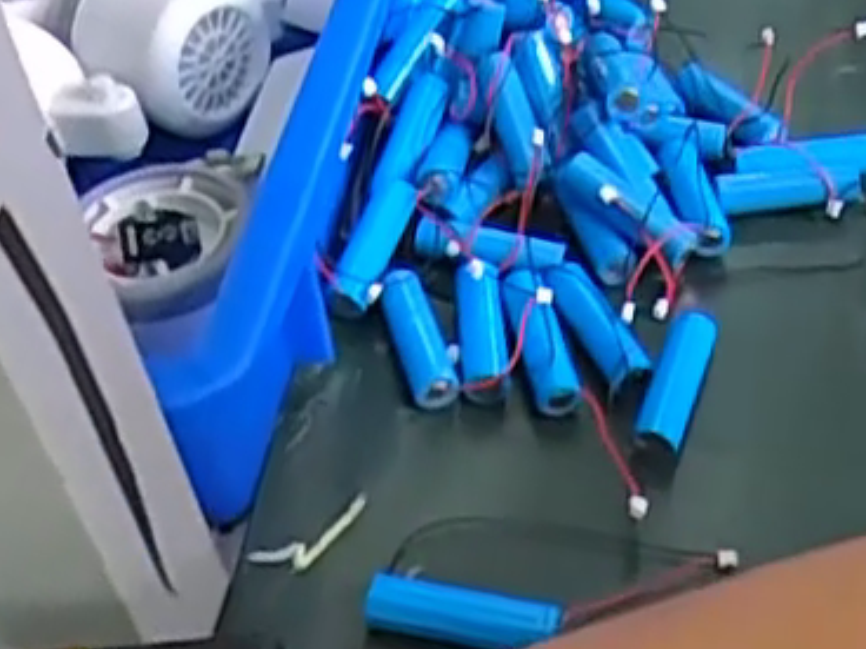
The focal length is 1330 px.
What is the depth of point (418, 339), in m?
0.393
